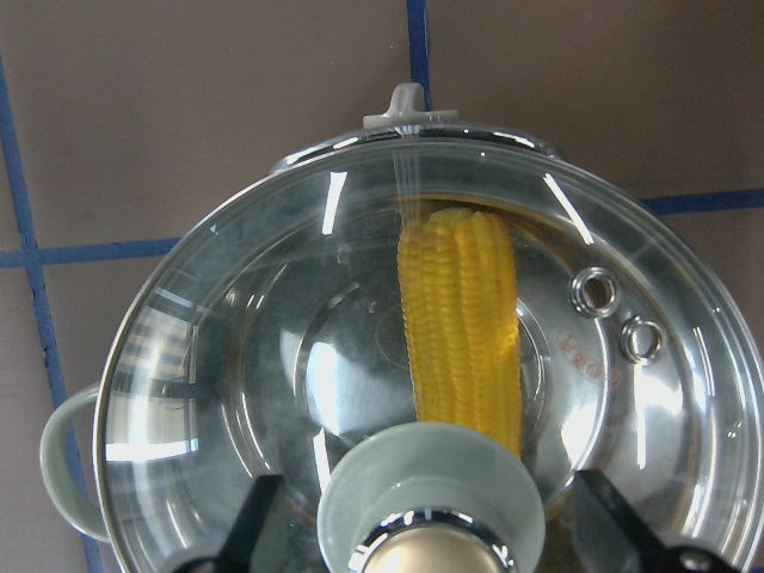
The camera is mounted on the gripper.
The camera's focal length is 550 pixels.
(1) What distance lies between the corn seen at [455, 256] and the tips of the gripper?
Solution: 10 centimetres
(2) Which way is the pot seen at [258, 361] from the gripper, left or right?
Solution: left
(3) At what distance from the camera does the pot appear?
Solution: 27 centimetres
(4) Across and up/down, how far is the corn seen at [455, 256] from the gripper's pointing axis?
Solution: right: 2 centimetres, up: 7 centimetres
